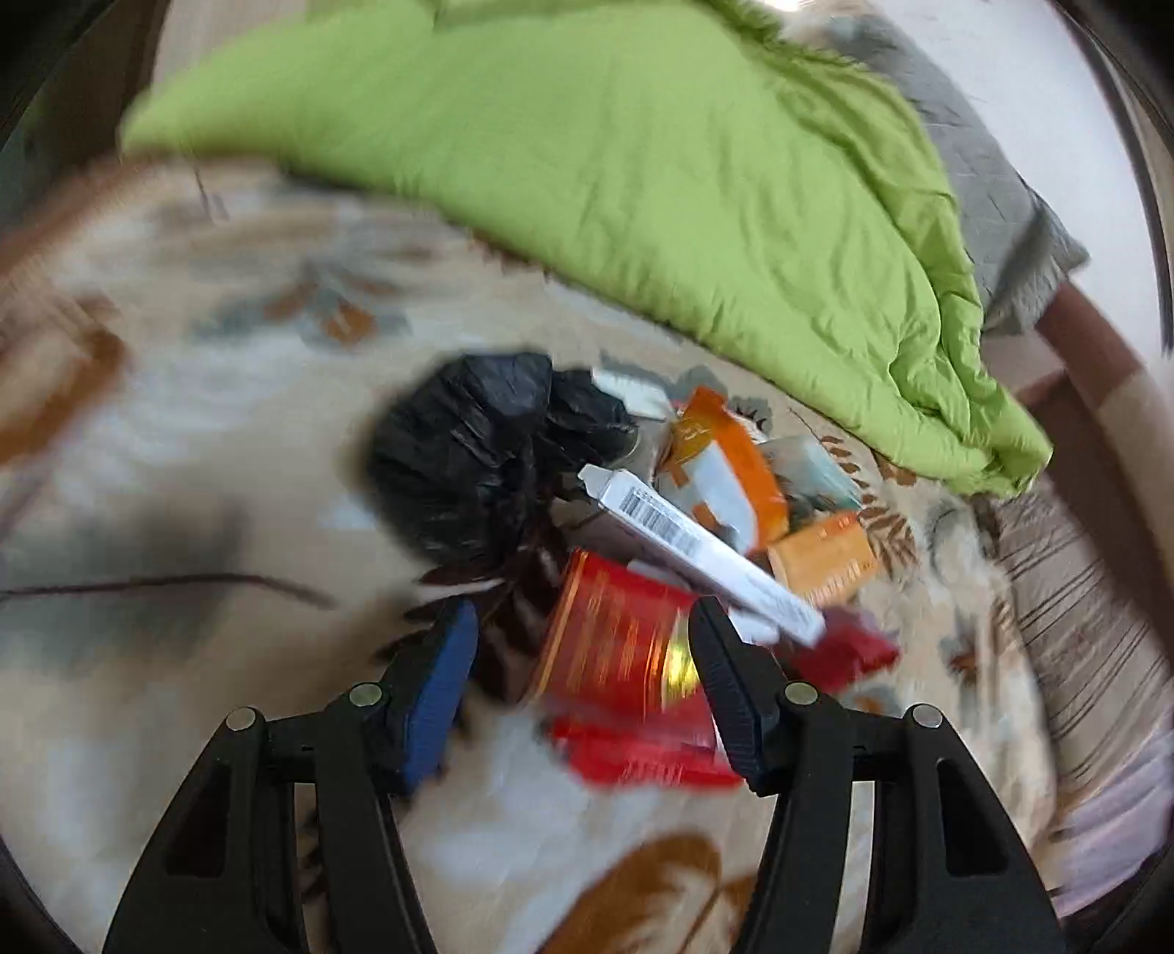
Given the barcode at pixel (652, 515) and the green quilt at pixel (661, 184), the farther one from the lens is the green quilt.
The breadth of the crumpled black bag at pixel (478, 456) is about 3 in.
As for the orange box at pixel (826, 558) and the orange wrapper at pixel (727, 463), the farther away is the orange box.
